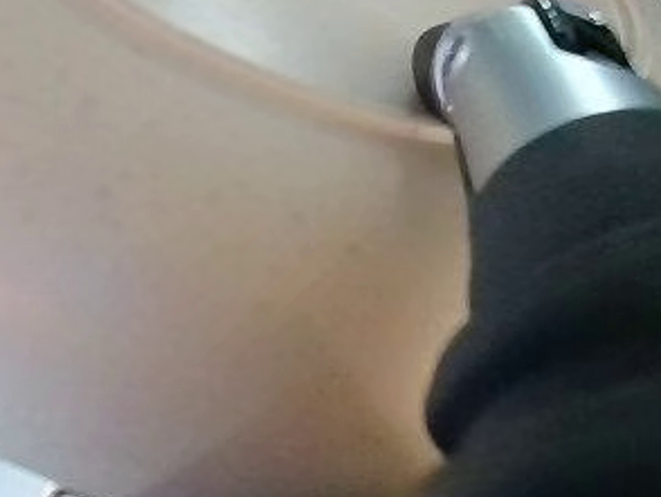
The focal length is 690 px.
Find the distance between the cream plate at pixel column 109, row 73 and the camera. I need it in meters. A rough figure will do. Close to 0.08 m.
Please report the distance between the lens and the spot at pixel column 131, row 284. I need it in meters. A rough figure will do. Around 0.08 m.
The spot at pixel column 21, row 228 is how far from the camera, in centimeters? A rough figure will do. Approximately 8 cm.
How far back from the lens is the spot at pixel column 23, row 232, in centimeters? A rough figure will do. 8 cm or so.
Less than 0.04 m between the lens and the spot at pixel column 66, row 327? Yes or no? No
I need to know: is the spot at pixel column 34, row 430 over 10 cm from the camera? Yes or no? No
